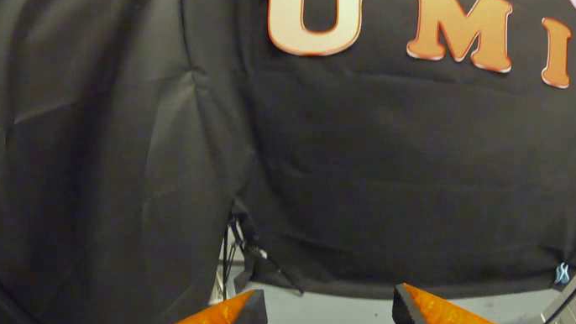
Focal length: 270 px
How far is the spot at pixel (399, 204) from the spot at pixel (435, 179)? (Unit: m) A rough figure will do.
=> 0.16
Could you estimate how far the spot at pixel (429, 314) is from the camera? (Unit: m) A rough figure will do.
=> 0.09
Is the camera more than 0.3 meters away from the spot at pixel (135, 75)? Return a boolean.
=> True
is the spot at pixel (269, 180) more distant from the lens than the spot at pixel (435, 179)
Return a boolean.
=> True
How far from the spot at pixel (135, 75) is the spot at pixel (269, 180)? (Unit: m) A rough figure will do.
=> 0.60
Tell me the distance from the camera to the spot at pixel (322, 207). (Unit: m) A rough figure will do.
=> 0.91
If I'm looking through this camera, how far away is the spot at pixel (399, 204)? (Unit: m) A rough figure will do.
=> 0.83
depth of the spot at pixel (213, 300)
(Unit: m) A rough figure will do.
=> 0.85
